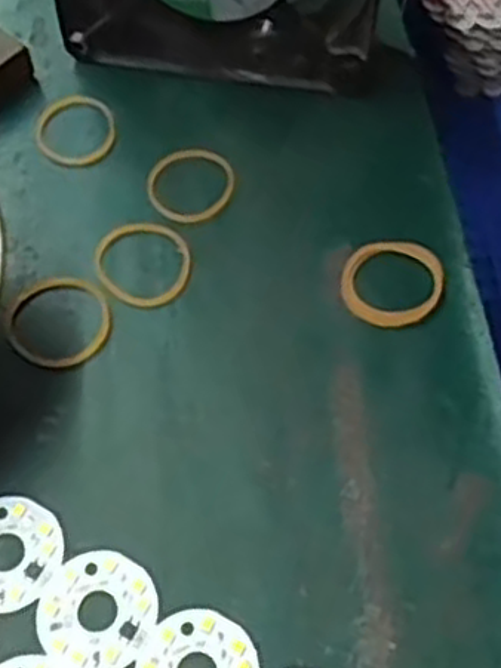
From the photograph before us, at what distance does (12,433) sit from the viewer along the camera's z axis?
0.274 m

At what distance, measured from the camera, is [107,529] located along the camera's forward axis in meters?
0.258

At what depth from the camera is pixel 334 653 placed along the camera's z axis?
0.243 m

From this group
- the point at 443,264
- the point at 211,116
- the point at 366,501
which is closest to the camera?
the point at 366,501

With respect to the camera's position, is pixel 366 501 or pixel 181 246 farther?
pixel 181 246

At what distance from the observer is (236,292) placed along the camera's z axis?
30.0 cm

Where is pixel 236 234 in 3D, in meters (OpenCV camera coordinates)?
(-0.005, -0.035, 0.316)

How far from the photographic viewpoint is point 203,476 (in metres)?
0.268

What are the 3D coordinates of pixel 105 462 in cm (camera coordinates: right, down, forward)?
(-4.2, 3.7, 26.8)

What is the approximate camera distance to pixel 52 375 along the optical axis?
285mm

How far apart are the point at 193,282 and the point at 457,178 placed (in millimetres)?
691

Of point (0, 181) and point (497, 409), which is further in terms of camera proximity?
point (0, 181)

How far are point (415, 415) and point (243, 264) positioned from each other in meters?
0.077

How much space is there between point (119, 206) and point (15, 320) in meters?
0.056

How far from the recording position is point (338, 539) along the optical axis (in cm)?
26.0

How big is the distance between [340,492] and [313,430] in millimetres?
20

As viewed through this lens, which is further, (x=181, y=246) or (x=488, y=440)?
(x=181, y=246)

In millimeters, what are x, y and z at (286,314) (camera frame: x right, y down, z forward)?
(12, -6, 297)

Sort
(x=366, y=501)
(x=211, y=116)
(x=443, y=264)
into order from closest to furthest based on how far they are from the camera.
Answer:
(x=366, y=501) → (x=443, y=264) → (x=211, y=116)

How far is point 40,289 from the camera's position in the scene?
0.300 metres

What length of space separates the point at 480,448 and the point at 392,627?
0.059 m

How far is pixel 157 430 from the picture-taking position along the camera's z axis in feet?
0.898
